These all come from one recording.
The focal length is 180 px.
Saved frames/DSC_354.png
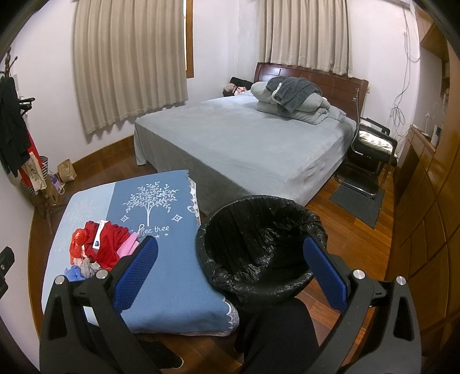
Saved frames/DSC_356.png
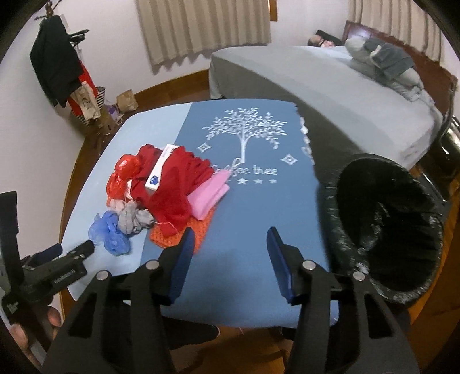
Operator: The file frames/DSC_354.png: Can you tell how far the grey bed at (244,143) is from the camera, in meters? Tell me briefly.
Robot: Depth: 1.021 meters.
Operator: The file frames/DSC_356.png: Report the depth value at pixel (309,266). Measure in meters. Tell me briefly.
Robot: Close to 0.073 meters.
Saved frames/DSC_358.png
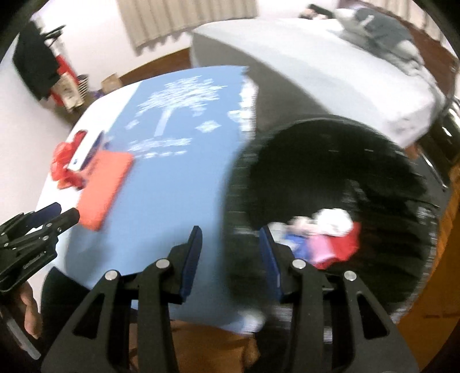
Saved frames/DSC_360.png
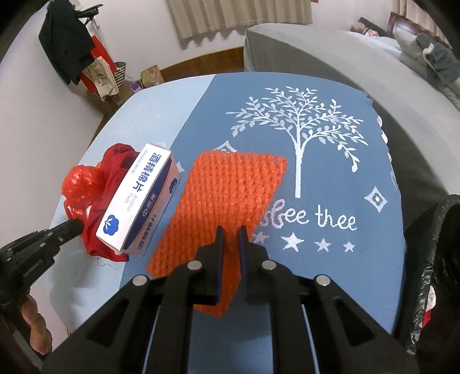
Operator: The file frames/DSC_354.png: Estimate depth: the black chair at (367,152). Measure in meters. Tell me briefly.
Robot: Close to 1.184 meters.
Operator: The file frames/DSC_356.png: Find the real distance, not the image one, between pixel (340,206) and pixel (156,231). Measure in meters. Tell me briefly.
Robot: Roughly 0.368 meters.
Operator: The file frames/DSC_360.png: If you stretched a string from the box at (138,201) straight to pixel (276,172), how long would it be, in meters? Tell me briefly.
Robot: Roughly 0.119 meters.
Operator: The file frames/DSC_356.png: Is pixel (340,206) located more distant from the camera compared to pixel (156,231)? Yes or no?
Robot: yes
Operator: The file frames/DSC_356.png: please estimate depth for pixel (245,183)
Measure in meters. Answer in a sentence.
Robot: Pixel (245,183) sits about 0.322 meters away.
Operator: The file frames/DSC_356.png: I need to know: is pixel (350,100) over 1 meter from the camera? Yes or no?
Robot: no
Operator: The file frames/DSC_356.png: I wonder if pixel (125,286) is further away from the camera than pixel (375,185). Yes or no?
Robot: no
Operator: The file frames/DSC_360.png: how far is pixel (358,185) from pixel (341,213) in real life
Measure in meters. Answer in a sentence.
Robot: They're about 0.044 meters apart.
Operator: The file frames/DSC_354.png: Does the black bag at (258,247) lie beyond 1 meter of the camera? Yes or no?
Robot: no
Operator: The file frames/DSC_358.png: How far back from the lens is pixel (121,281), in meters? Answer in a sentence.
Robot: The camera is 0.063 meters from pixel (121,281).
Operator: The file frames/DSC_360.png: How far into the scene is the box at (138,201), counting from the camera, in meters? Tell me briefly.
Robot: 0.134 meters, roughly.
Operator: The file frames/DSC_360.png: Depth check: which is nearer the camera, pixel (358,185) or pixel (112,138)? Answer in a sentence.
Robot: Pixel (358,185) is nearer.
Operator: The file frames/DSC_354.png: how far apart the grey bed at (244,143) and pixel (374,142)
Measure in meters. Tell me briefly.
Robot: Best guess: 1.240 meters.
